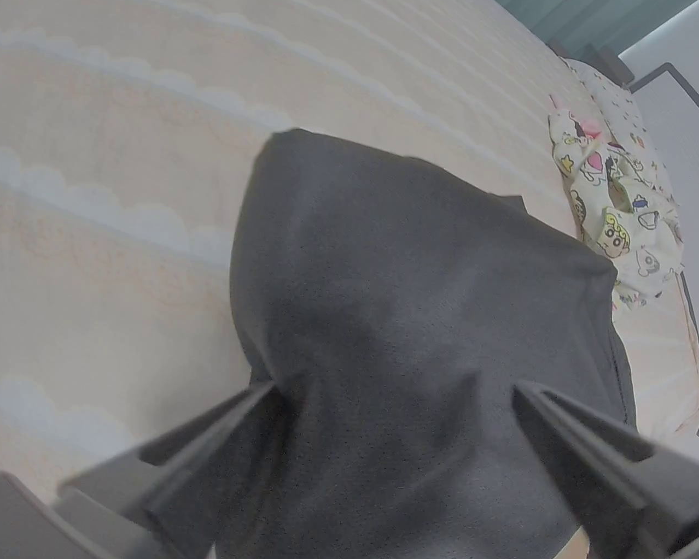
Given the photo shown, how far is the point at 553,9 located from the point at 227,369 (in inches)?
73.70

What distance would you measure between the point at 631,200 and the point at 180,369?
1.371 ft

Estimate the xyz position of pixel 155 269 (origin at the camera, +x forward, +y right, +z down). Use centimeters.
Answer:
(9.7, -7.2, -0.2)

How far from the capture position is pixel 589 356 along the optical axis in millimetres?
183

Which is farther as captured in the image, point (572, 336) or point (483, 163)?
point (483, 163)

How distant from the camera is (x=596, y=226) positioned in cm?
22.9

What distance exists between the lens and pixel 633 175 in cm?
26.5

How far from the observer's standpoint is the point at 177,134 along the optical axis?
11.2 centimetres

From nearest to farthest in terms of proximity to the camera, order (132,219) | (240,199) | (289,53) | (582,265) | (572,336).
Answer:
(132,219)
(240,199)
(289,53)
(572,336)
(582,265)

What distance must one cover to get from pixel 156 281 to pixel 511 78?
1.666ft

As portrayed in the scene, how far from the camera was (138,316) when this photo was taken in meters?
0.090

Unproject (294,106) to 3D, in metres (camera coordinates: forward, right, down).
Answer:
(0.143, -0.034, -0.096)

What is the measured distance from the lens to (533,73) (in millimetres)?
422

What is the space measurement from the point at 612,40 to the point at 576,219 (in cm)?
180.4

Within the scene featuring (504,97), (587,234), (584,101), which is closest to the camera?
(587,234)

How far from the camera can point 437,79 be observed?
22.2 cm

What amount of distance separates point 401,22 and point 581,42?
173.6 cm

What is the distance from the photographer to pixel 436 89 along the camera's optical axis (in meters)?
0.213

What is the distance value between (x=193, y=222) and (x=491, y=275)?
0.152 meters

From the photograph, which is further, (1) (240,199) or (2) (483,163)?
(2) (483,163)

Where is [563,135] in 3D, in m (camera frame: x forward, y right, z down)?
(0.314, 0.314, -0.212)

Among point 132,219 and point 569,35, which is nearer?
point 132,219

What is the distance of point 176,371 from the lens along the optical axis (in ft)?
0.298
